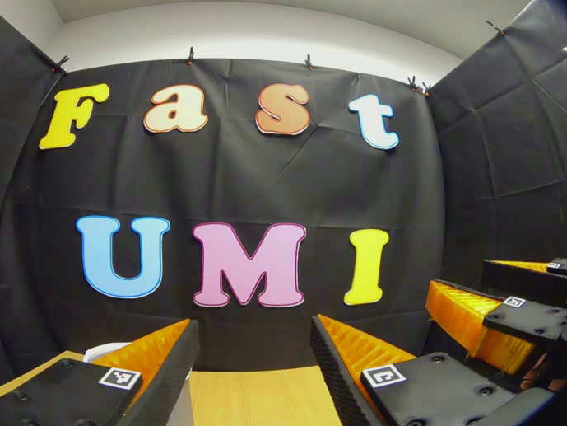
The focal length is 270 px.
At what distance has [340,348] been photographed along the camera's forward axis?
101mm

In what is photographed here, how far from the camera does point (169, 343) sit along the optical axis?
100 mm

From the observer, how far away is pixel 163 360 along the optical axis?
8.4cm

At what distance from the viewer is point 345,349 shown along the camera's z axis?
9.9 cm

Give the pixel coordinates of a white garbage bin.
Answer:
(175, 417)

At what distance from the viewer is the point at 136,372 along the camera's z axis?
0.211ft

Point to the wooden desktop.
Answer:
(259,402)

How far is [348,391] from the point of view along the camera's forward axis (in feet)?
0.220

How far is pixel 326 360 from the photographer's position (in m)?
0.102

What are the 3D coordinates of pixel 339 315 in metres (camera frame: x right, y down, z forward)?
(0.231, 0.460, 0.945)

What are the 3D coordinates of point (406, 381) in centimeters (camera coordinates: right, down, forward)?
(4.2, 6.1, 6.0)

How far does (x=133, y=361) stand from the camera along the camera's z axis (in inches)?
3.04
